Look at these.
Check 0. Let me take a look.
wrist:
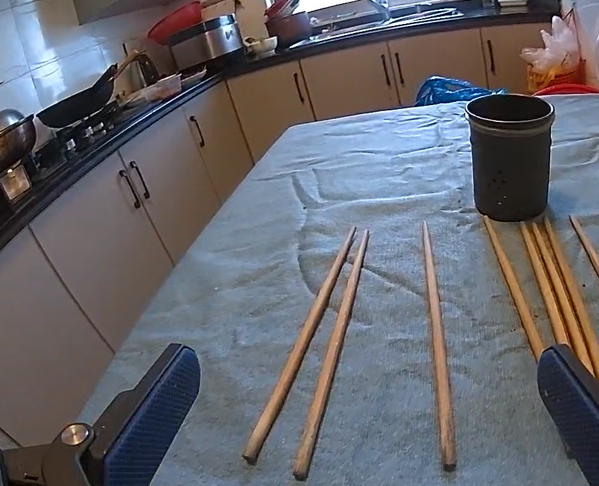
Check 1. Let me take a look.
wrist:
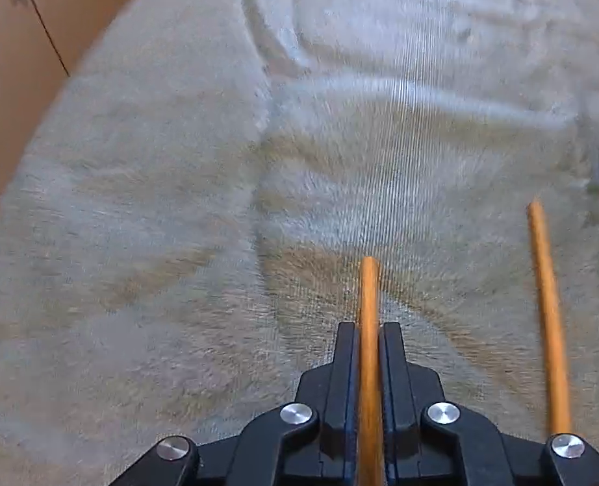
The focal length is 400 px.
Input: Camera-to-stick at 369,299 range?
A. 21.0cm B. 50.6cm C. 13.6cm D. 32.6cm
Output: C
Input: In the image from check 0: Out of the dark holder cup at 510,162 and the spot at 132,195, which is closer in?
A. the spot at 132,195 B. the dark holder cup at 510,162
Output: B
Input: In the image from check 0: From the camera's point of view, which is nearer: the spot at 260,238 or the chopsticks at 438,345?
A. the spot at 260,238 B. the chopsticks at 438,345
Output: B
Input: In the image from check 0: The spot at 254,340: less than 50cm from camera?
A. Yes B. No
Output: A
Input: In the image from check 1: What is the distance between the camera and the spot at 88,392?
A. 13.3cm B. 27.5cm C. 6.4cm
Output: A
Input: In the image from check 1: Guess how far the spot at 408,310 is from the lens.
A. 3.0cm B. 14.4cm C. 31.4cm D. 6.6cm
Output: B
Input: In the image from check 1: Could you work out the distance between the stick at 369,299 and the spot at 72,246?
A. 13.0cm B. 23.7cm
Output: A
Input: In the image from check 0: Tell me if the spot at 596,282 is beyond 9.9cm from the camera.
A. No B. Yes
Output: B
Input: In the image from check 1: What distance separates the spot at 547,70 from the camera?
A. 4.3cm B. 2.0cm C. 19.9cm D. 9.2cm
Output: C
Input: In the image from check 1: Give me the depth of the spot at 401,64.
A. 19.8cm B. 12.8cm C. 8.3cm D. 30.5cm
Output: A
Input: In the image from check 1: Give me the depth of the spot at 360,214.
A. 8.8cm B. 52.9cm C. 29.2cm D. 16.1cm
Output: D
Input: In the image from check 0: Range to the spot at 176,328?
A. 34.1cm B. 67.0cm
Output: A
